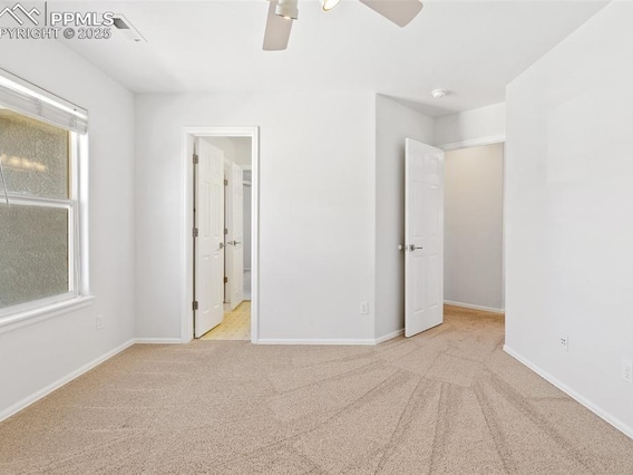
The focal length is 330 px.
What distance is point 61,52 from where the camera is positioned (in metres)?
2.54

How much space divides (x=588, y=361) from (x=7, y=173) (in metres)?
3.95

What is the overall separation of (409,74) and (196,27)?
1758 mm

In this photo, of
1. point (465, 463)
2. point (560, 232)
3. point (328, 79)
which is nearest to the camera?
point (465, 463)

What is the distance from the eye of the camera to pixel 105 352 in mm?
3010

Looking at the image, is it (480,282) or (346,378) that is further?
(480,282)

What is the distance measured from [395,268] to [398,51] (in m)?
2.04

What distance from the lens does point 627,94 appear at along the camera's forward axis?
1806 mm

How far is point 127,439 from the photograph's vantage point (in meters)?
1.84

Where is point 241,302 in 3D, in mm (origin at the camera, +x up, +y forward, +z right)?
(-1020, 5227, -1168)

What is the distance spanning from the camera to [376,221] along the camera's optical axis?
3.33 meters

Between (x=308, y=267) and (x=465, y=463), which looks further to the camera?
(x=308, y=267)

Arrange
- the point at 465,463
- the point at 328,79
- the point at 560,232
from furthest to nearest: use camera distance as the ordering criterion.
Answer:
1. the point at 328,79
2. the point at 560,232
3. the point at 465,463

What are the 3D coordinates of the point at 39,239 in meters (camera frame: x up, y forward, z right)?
(-0.01, 2.47, -1.99)

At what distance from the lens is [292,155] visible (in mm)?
3348

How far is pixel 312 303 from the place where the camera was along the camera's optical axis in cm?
335

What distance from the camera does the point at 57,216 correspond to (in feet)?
8.60

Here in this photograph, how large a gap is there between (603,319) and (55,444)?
3.23m

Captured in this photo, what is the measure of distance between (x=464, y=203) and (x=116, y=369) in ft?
15.5

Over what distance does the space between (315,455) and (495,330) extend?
9.51 feet

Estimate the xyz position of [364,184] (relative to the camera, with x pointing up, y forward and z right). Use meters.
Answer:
(0.54, 3.32, 0.50)

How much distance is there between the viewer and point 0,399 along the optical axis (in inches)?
81.5
